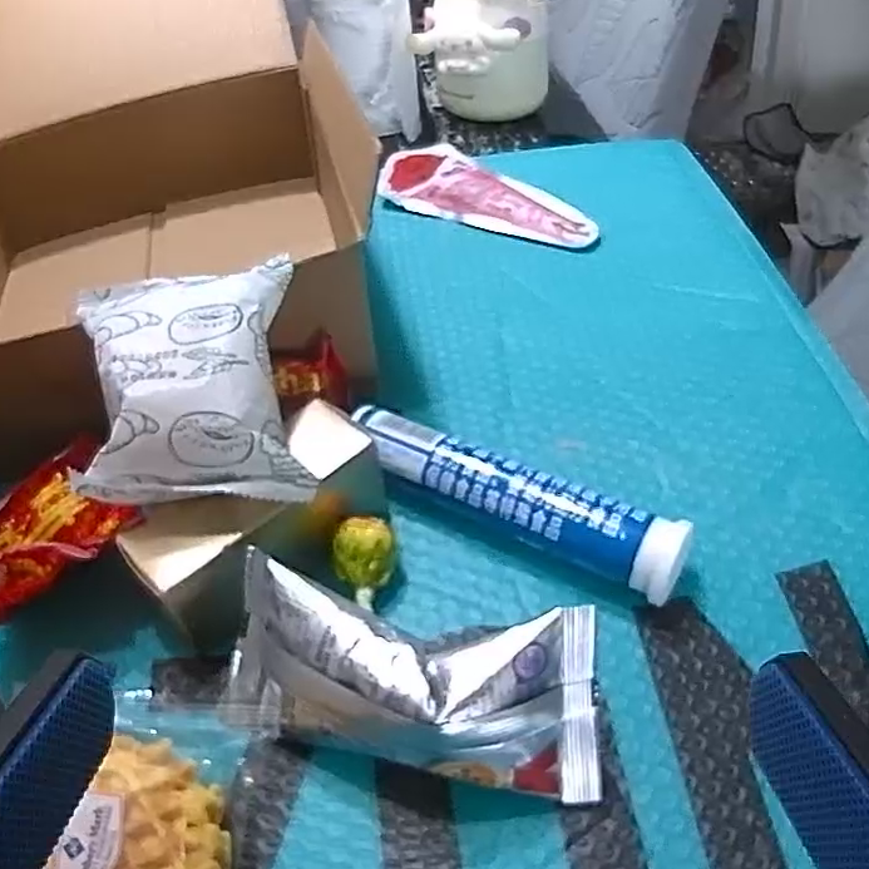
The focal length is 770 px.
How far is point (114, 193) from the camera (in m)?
0.487
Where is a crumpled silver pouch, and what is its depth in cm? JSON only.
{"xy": [424, 677], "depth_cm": 21.2}
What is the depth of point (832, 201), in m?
1.436
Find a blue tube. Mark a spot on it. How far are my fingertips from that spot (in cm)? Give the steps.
Where the fingertips would meet: pixel (438, 640), depth ~ 12.9 cm
Blue tube: pixel (524, 500), depth ~ 28.5 cm
Ahead = object depth - fingertip depth = 28.5 - 12.9 = 15.6 cm
Right of the fingertips ~ 3.3 cm
Down from the fingertips ~ -0.9 cm
Distance = sqrt(ahead**2 + right**2 + down**2) = sqrt(15.6**2 + 3.3**2 + (-0.9)**2) = 16.0 cm
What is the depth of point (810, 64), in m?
1.737
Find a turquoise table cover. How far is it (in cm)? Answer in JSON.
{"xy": [650, 375], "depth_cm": 36.4}
